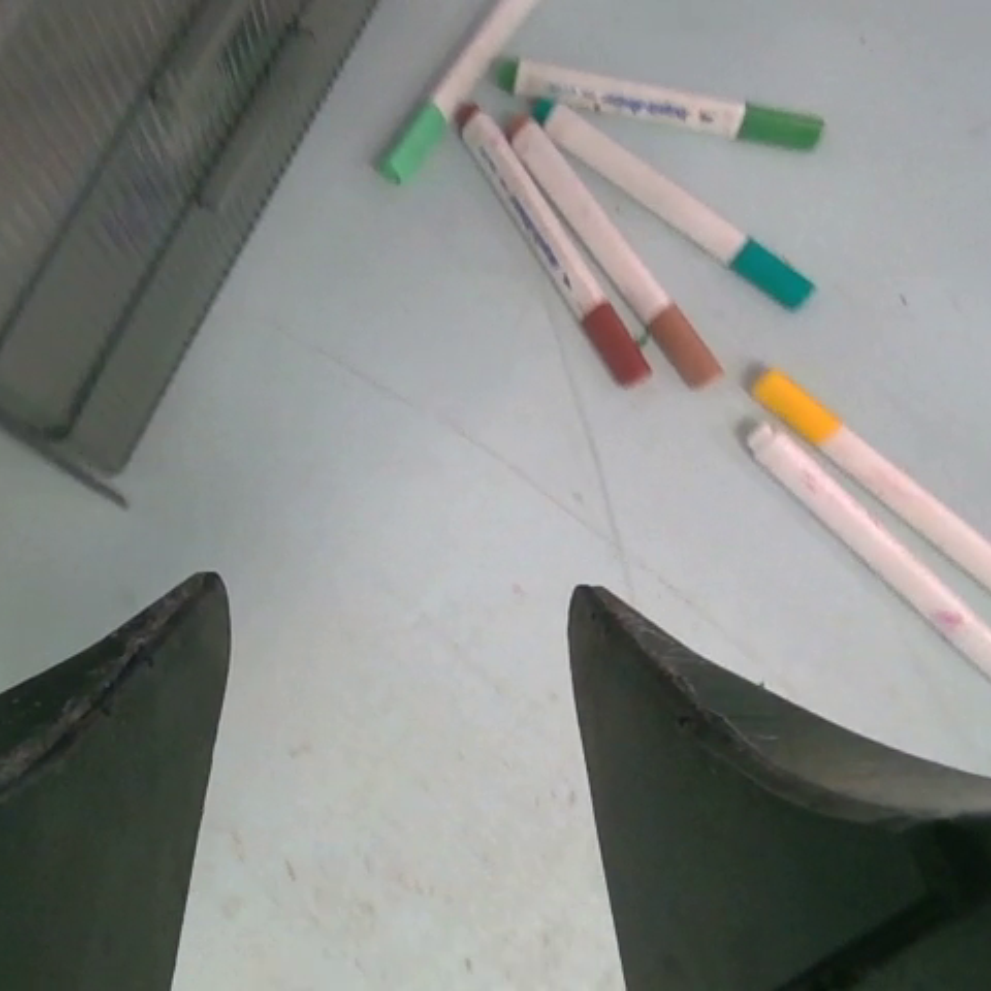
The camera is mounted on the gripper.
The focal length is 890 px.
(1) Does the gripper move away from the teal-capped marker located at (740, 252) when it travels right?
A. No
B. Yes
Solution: A.
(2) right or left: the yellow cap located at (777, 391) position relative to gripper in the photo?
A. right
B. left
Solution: A.
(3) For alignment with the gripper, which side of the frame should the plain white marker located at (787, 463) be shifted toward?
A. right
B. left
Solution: B.
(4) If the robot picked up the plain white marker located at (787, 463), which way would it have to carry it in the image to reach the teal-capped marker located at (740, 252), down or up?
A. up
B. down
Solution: A.
